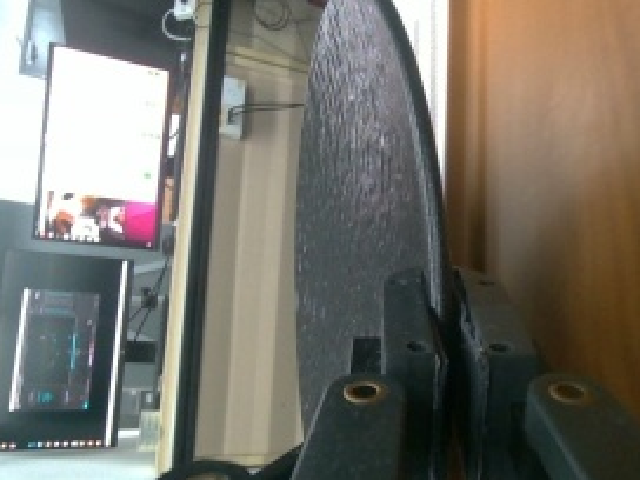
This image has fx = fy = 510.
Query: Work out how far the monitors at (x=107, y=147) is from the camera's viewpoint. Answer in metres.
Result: approximately 1.612 metres
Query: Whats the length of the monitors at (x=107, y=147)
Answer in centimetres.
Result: approximately 59.7 centimetres
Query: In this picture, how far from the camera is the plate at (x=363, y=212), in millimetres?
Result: approximately 190 millimetres
